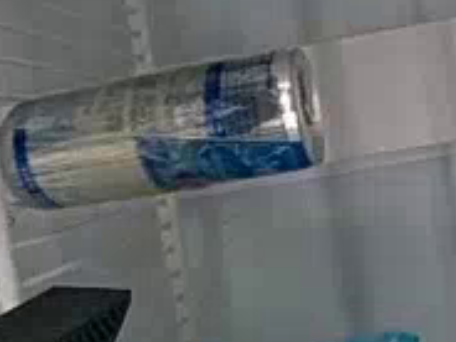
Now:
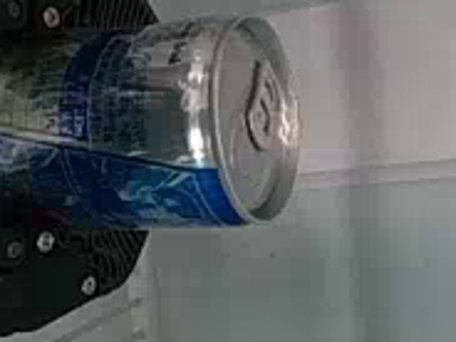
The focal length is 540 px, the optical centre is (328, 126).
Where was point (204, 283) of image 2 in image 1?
[220, 260]
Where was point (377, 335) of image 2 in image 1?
[356, 283]
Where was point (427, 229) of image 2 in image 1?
[387, 202]
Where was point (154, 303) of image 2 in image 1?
[184, 277]
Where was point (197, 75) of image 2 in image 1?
[289, 97]
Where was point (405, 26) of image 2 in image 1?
[365, 60]
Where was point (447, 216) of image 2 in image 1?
[400, 191]
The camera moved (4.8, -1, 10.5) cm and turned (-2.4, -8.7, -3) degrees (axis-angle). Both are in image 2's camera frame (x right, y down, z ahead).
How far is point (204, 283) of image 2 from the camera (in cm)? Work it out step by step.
Same point in image 1: (220, 260)
Lens distortion: small
Without the rotation = (220, 260) rotated by (2.4, 8.7, 3) degrees = (298, 230)
Disparity in x = 298 - 204 = 94 px
Pixels from centre = 298 - 328 = -30 px
Depth = (focal length * move right - pixels from centre * move ahead) / disparity = (540 * 4.8 - (-30) * 10.5) / 94 = (2592 - (-315)) / 94 = 2907 / 94 = 30.9 cm
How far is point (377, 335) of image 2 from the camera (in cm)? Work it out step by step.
Same point in image 1: (356, 283)
Lens distortion: small
Without the rotation = (356, 283) rotated by (2.4, 8.7, 3) degrees = (431, 265)
Disparity in y = 265 - 335 = -70 px
Pixels from centre = 265 - 126 = 139 px
Depth = (focal length * move down - pixels from centre * move ahead) / disparity = (540 * (-1) - 139 * 10.5) / (-70) = (-540 - 1459.5) / (-70) = -1999.5 / (-70) = 28.6 cm
